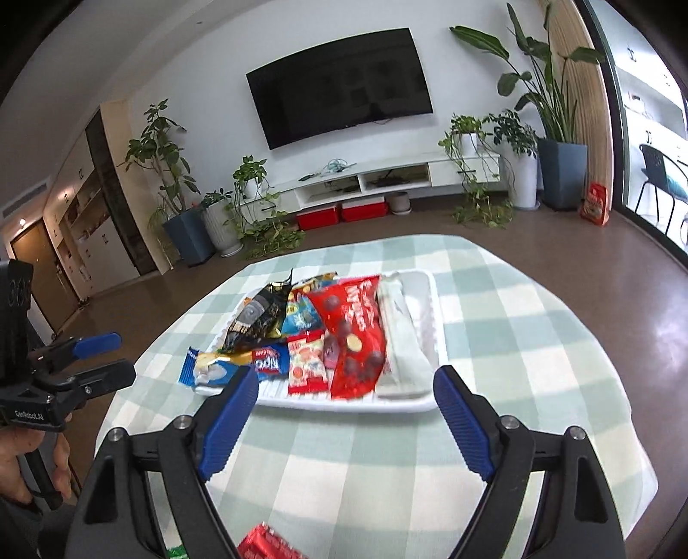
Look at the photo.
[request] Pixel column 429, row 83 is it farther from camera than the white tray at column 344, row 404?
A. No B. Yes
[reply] B.
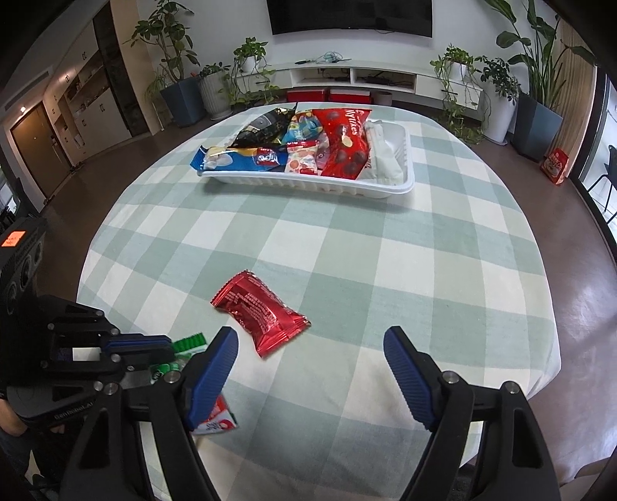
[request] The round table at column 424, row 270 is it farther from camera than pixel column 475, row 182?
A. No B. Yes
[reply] A.
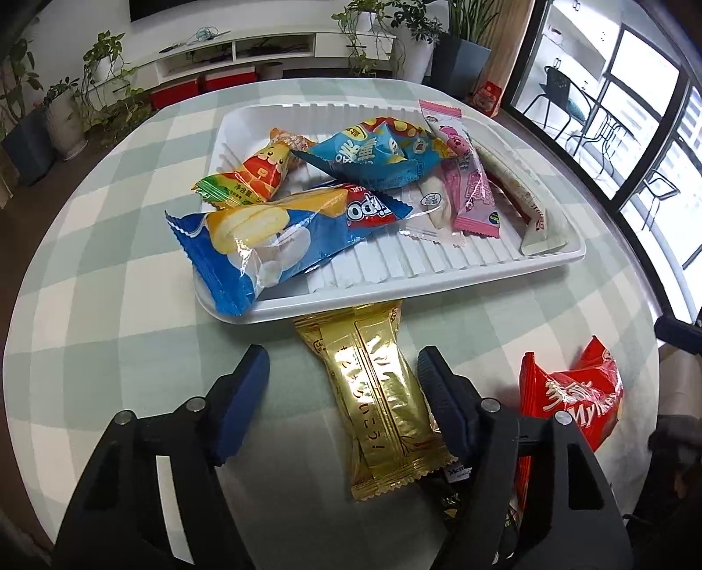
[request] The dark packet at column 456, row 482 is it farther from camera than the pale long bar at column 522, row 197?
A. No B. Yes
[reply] A.
